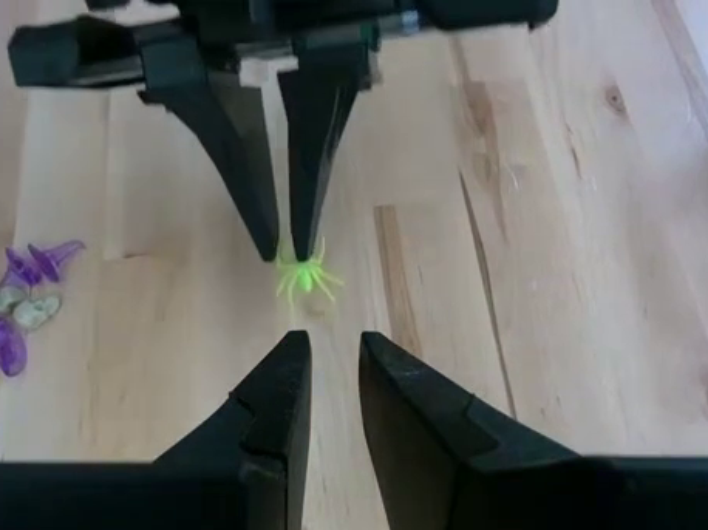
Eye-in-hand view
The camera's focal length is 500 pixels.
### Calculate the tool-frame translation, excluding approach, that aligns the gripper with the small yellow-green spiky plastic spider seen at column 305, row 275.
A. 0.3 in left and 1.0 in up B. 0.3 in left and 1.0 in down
B

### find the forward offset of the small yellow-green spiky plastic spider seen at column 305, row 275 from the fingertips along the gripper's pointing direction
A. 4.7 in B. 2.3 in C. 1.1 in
A

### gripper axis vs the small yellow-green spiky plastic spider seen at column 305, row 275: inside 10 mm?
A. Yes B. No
B

